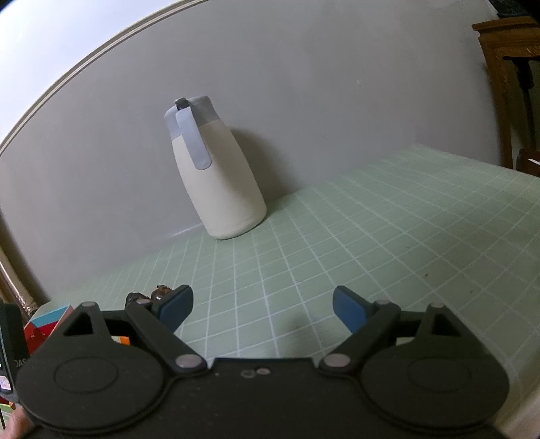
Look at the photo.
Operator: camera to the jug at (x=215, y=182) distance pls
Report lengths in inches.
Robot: 16.5in
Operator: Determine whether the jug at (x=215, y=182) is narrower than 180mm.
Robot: Yes
